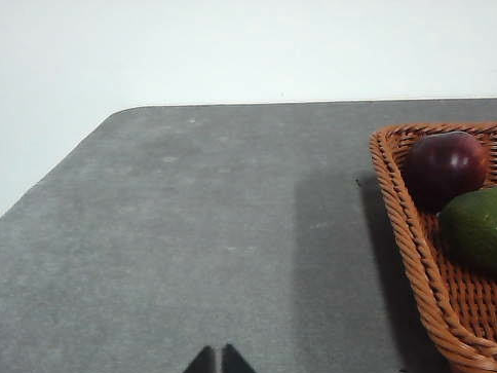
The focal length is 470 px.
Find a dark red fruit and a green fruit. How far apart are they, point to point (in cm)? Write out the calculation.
Dark red fruit: at (445, 166), depth: about 35.4 cm
Green fruit: at (491, 225), depth: about 28.7 cm
Gap across the image: about 4.8 cm
Depth gap = 35.4 - 28.7 = 6.7 cm
Straight-line distance = sqrt(gap across the image^2 + depth gap^2) = sqrt(4.8^2 + 6.7^2) = 8.2 cm
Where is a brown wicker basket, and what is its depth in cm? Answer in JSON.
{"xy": [482, 319], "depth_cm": 27.6}
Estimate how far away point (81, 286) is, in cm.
34.5
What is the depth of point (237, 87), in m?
0.70
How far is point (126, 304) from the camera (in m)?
0.32
